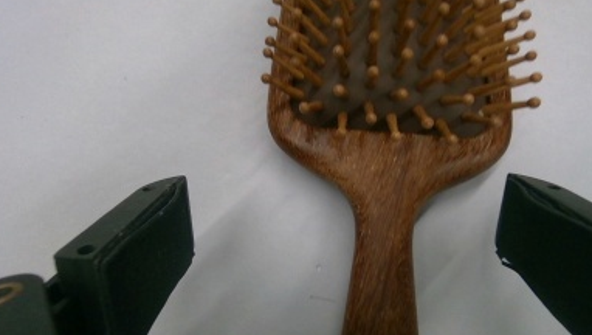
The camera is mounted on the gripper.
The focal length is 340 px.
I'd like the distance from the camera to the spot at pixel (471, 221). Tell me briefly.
11.2 centimetres or so.
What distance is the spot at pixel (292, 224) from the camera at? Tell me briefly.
Depth: 11.6 centimetres.
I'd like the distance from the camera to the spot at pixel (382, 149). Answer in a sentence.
It's roughly 10.7 centimetres from the lens.
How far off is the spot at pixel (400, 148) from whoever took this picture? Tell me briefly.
10.6 centimetres.
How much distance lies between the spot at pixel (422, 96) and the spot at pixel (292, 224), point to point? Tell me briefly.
Best guess: 5.9 centimetres.
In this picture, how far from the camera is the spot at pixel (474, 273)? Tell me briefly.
Close to 10.6 centimetres.
